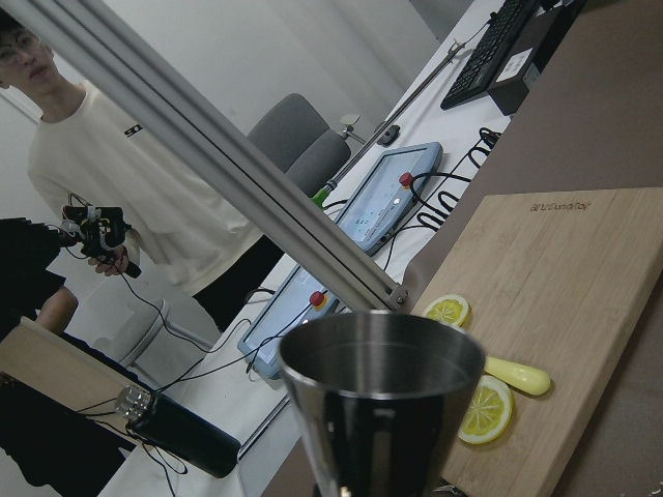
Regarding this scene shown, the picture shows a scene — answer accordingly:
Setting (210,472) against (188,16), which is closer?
(210,472)

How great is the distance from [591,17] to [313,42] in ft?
6.893

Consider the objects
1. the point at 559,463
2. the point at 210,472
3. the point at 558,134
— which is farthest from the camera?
the point at 210,472

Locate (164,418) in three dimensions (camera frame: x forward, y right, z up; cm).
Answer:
(77.1, -26.8, -26.8)

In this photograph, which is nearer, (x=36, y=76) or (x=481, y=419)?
(x=481, y=419)

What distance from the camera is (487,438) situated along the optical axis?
39.3cm

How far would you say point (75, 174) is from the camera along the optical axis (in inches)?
53.69

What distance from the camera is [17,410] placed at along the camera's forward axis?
1.313m

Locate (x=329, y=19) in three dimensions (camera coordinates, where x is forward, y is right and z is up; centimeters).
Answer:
(238.4, -1.0, 115.0)

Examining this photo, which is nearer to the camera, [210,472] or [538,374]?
[538,374]

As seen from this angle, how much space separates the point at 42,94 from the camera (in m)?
1.303

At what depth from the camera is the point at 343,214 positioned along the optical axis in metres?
1.149

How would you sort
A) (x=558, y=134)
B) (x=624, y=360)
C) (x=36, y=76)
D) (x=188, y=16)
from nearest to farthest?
(x=624, y=360)
(x=558, y=134)
(x=36, y=76)
(x=188, y=16)

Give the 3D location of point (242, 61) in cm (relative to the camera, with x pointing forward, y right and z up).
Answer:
(252.5, -46.7, 99.5)

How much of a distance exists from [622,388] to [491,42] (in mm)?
1049

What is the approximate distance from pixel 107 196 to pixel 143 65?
1.032m

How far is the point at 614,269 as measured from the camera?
0.423 metres

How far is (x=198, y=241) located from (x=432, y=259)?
95.3cm

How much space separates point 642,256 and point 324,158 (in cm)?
192.0

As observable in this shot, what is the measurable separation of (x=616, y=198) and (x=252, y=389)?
737 mm

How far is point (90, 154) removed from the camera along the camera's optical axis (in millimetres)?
1344

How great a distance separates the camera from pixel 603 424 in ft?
1.190

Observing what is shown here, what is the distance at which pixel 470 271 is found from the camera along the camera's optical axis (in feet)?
1.813
